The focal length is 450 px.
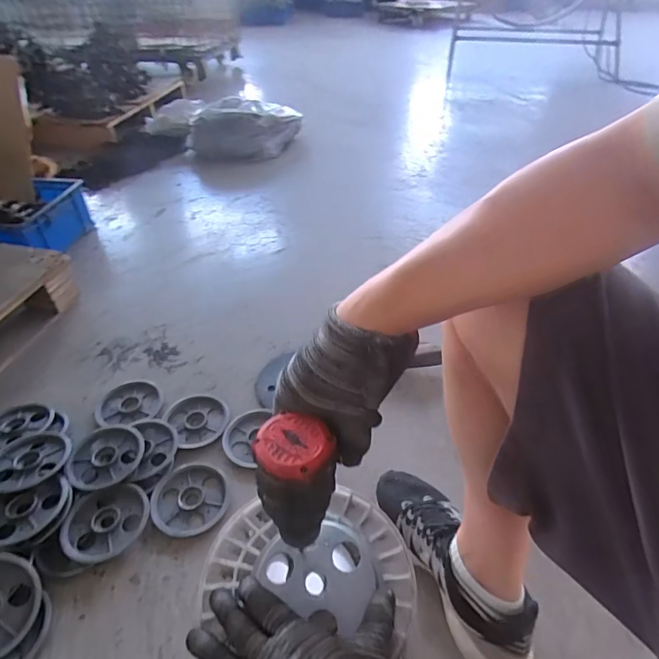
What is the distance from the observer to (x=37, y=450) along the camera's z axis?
77.0 centimetres

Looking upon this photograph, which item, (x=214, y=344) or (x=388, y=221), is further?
(x=388, y=221)

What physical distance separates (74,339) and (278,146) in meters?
1.24

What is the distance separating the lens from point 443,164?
1961 mm

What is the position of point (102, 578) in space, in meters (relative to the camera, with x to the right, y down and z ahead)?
(-0.326, 0.358, 0.649)

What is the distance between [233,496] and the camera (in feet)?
2.46

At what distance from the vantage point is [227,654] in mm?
367

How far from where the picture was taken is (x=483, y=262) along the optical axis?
33.4 centimetres

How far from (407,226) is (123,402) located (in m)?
0.99

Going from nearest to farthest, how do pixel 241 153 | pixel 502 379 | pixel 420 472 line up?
pixel 502 379 < pixel 420 472 < pixel 241 153

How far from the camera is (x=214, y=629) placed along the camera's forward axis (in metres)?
0.41

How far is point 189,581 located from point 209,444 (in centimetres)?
23.0

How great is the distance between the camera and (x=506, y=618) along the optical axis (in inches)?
20.33

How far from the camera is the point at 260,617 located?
14.74 inches

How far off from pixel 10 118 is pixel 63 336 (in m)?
0.96

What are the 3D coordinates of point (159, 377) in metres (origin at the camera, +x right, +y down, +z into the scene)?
(-0.358, 0.100, 0.949)

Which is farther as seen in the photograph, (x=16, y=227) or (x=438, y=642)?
(x=16, y=227)

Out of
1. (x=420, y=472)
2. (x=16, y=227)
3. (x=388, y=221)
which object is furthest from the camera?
(x=388, y=221)

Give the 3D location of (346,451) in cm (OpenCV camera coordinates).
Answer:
(1.4, 10.2, 37.9)

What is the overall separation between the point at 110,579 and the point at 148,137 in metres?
1.90

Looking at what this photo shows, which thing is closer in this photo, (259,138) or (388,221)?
(388,221)

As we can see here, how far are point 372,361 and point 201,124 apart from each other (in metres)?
1.85

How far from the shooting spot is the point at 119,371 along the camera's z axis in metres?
0.97
